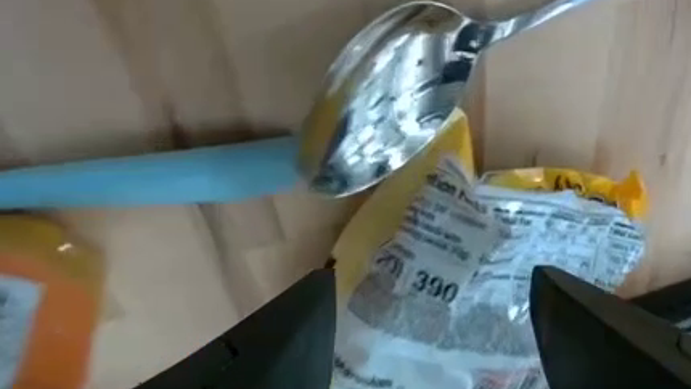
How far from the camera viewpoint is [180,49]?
0.460ft

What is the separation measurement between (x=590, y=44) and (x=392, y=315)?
0.11 metres

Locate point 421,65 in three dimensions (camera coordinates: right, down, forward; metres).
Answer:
(0.020, -0.034, 0.137)

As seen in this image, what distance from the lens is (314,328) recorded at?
8.6cm

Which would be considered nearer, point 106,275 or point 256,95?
point 256,95

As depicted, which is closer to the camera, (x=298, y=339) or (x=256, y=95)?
(x=298, y=339)

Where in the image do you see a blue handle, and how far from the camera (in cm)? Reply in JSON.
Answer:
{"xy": [126, 176], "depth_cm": 14.8}

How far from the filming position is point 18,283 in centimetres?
14.6

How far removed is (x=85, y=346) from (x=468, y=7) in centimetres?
14.8

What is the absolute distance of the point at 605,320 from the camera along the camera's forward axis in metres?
0.08

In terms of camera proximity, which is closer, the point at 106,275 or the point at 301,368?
the point at 301,368

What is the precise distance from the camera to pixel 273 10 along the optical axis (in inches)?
5.47

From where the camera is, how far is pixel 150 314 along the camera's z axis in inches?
7.47

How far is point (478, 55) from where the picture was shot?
0.498ft

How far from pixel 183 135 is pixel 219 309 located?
72mm

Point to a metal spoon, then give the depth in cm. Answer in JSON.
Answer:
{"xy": [391, 90], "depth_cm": 13.7}

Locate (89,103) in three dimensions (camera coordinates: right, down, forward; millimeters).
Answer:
(-66, -23, 143)

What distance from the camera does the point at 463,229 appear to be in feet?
0.48

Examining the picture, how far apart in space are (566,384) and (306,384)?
0.166ft
